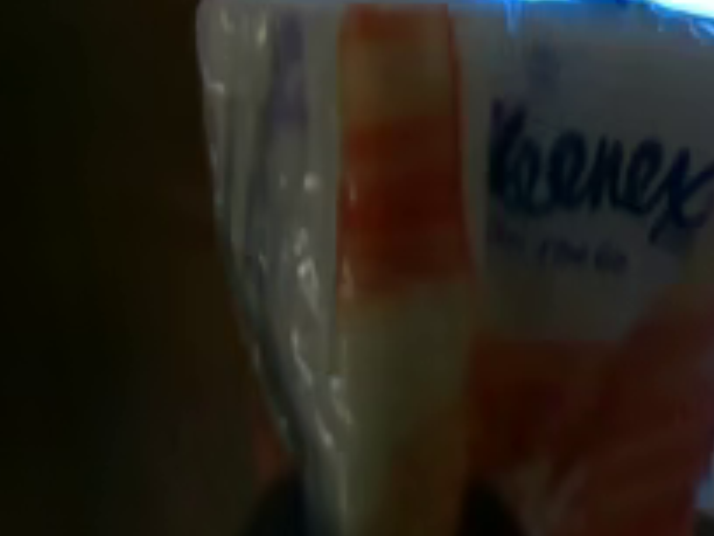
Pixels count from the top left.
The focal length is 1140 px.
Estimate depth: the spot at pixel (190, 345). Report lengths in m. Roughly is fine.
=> 0.36
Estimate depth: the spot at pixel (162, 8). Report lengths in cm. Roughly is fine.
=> 40
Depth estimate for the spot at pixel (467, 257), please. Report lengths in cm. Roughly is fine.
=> 8
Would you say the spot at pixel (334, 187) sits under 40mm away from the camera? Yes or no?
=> no
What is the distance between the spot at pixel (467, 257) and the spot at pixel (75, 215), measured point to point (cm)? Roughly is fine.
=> 36
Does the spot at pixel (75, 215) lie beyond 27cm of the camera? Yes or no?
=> yes
